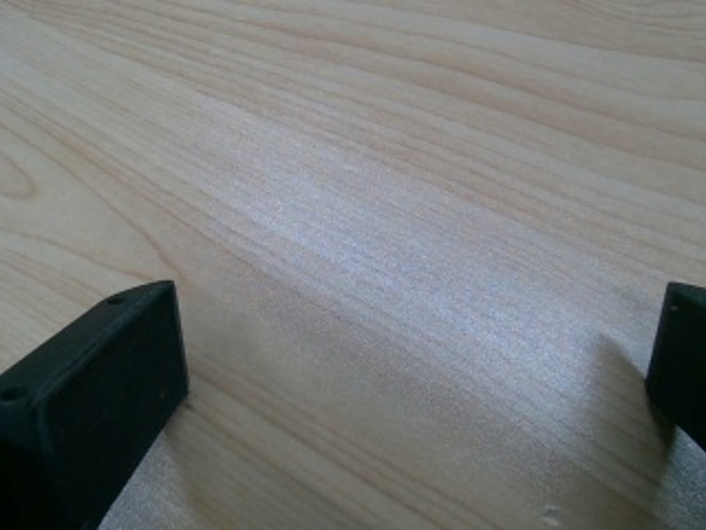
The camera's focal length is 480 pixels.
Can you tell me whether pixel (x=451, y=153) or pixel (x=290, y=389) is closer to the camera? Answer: Pixel (x=290, y=389)
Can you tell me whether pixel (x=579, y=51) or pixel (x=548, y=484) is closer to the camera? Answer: Pixel (x=548, y=484)
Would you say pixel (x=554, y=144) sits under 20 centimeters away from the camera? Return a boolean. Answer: True
